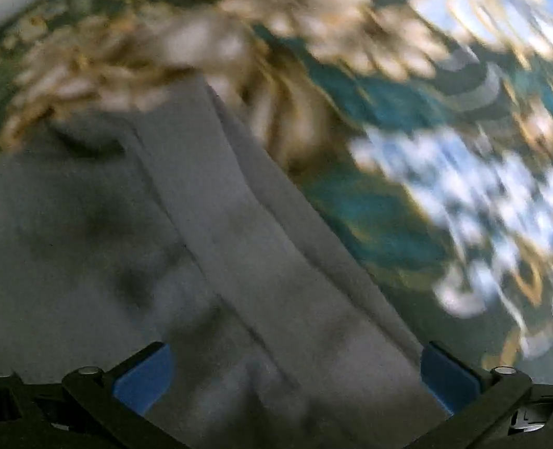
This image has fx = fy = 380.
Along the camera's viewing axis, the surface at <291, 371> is 15.3 cm out.
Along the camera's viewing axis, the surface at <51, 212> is 17.3 cm out.
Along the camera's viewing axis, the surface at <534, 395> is 7.1 cm out.
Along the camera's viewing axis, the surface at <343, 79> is 21.8 cm out.
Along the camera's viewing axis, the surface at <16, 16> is 25.7 cm out.
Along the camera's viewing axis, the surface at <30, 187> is 16.9 cm out.
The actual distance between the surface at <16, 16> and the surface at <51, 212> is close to 23.7 cm.
